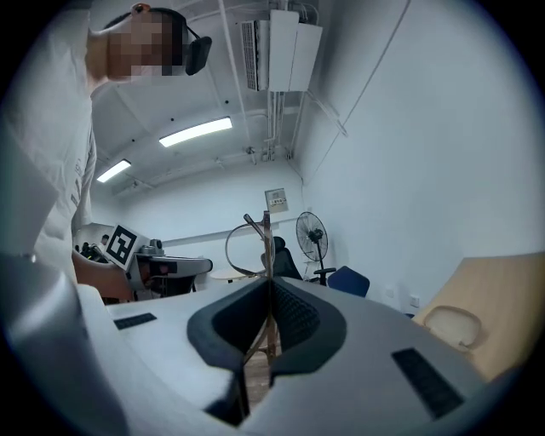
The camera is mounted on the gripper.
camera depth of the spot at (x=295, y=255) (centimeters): 275
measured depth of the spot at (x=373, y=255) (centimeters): 110
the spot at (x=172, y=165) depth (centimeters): 267
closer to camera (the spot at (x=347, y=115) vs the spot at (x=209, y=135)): spot at (x=347, y=115)
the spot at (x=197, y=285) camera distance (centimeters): 244
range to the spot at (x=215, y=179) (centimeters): 299
